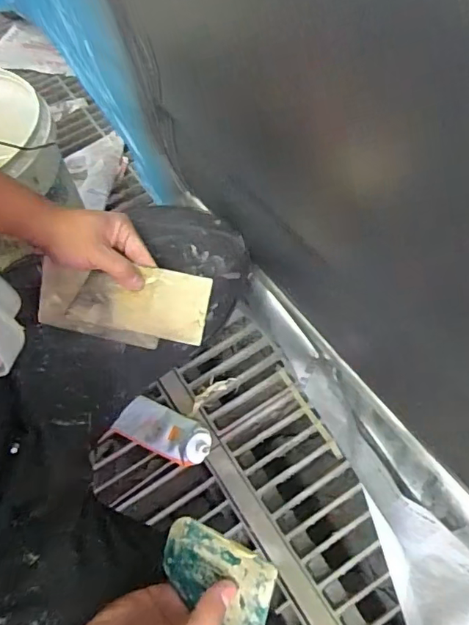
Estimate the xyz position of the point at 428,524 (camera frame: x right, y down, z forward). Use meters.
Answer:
(0.225, 0.245, 0.595)

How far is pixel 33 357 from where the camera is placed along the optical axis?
527 mm

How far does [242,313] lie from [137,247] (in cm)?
47.7

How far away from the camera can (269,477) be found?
832 millimetres

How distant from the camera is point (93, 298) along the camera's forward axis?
0.534m

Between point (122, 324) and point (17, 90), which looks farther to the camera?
point (17, 90)

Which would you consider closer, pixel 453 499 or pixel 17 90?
pixel 453 499

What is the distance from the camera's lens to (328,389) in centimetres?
68.1

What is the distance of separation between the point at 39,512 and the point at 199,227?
1.159ft

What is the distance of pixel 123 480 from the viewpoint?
84.0 cm

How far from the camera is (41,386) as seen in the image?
0.522m

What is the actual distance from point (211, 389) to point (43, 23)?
837mm

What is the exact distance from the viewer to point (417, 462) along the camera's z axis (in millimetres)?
559

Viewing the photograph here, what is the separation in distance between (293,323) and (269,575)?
0.358 m

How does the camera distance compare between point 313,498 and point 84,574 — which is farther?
point 313,498

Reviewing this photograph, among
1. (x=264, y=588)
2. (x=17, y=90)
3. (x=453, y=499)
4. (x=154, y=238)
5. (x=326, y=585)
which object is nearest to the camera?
(x=264, y=588)

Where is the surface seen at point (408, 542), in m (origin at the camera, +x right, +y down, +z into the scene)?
(0.225, 0.297, 0.665)

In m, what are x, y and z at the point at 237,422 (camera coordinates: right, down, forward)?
(0.005, 0.188, 0.876)

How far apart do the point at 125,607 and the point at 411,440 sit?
0.338m

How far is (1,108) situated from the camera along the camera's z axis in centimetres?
81.9

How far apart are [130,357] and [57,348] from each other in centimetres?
8.2

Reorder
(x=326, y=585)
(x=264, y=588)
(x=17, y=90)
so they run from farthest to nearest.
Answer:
1. (x=17, y=90)
2. (x=326, y=585)
3. (x=264, y=588)

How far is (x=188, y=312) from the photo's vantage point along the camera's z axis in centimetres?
54.3
